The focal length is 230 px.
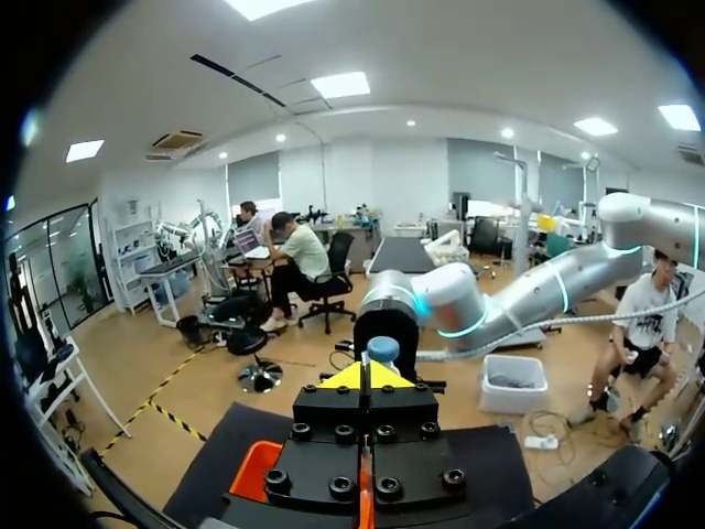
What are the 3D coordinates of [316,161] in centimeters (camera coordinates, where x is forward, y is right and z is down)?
(460.1, -100.8, -248.1)

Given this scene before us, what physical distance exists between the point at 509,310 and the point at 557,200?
20.076 ft

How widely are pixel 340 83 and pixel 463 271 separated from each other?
2669 millimetres

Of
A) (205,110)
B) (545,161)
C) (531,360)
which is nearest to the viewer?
(531,360)

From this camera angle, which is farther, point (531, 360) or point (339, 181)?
point (339, 181)

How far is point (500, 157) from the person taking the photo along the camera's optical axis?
1501 millimetres

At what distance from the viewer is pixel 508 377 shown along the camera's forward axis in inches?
49.87

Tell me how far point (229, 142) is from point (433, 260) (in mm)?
3895

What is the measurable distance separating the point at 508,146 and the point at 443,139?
1.60 meters

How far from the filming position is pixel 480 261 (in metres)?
4.09

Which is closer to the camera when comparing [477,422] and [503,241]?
[477,422]

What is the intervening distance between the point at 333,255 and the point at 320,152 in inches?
134.28

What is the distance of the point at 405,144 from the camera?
4279 mm

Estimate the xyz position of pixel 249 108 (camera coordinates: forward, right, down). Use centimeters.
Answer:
(223.1, -149.8, -220.3)

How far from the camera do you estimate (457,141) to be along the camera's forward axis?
4.13 meters

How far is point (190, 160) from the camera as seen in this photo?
327.4 centimetres

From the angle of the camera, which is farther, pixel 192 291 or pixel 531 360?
pixel 192 291

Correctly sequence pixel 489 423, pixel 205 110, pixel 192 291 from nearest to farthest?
pixel 489 423, pixel 205 110, pixel 192 291

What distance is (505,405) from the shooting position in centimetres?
105.0

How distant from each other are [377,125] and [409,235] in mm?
2106

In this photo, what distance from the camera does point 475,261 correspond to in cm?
410.0

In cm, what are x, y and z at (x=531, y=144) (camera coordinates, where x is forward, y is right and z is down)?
(346.7, 362.7, -281.1)

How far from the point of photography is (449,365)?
1.65m
